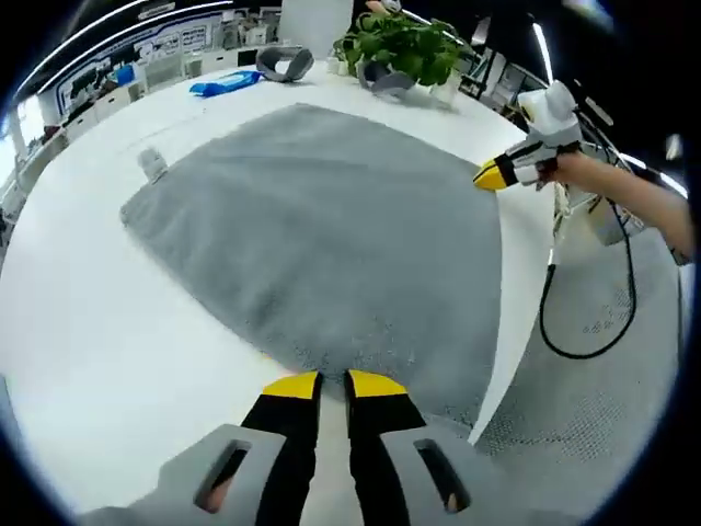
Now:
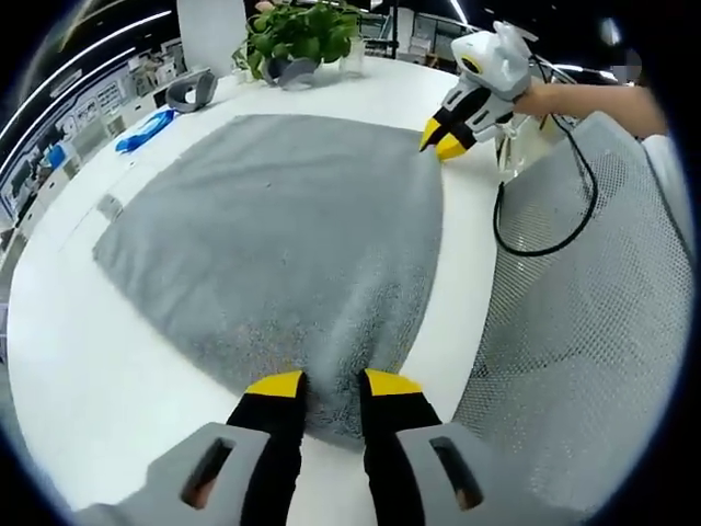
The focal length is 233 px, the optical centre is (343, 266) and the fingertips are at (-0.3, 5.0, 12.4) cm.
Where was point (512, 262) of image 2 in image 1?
[543, 346]
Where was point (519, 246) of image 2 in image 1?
[553, 339]
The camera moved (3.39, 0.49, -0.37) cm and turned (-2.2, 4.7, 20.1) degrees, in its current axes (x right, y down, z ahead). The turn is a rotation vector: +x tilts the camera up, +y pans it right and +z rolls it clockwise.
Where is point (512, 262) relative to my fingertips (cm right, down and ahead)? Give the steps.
Same point in image 1: (543, 346)
Lens distortion: too large to triangulate
Estimated depth ≈ 15.9 cm
Right of the camera ≈ 14.3 cm
Down from the camera ≈ -0.4 cm
Offset = (right, down, depth) − fingertips = (14.3, -0.4, 15.9) − (-0.3, 5.0, 12.4) = (14.6, -5.4, 3.5) cm
Between the fingers? no
